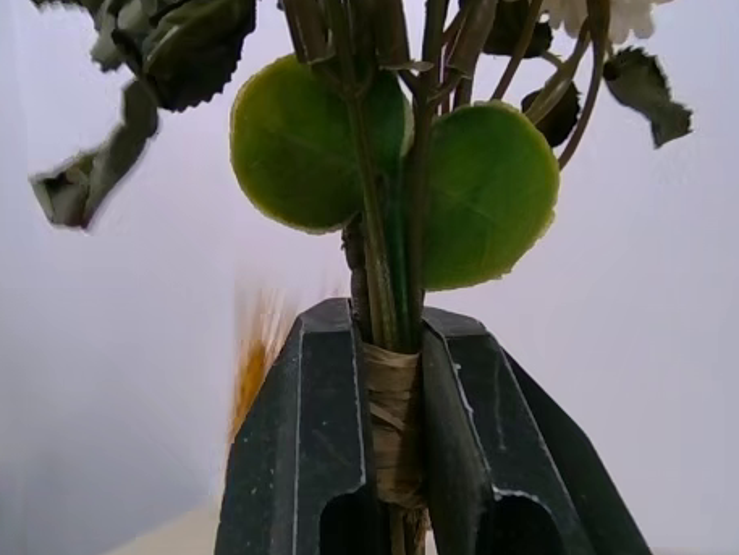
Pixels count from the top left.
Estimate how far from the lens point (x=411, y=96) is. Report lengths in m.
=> 0.09m
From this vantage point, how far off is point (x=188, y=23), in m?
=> 0.09m
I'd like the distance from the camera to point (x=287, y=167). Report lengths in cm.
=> 9cm
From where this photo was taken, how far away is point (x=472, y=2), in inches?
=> 3in
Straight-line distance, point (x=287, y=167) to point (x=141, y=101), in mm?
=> 34mm
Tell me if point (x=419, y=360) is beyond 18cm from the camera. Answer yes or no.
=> no
